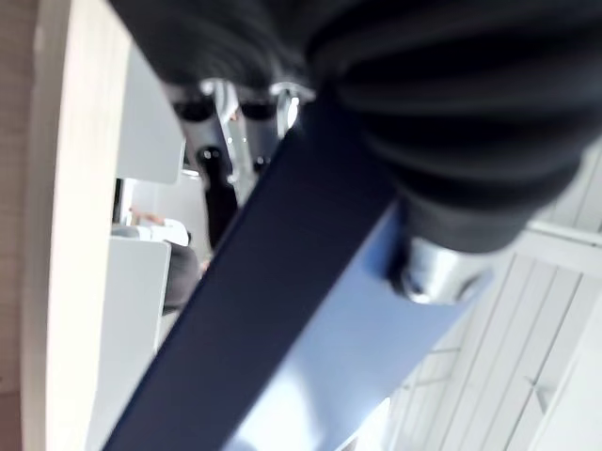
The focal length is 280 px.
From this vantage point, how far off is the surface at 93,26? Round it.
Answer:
The depth is 26 centimetres.
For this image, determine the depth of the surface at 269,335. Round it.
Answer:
It's about 8 centimetres away.
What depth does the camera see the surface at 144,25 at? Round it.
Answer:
Its depth is about 7 centimetres.
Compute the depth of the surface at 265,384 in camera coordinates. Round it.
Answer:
That's 8 centimetres.
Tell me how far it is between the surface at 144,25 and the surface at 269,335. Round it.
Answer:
It's about 9 centimetres.
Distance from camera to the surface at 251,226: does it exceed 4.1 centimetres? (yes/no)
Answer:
yes
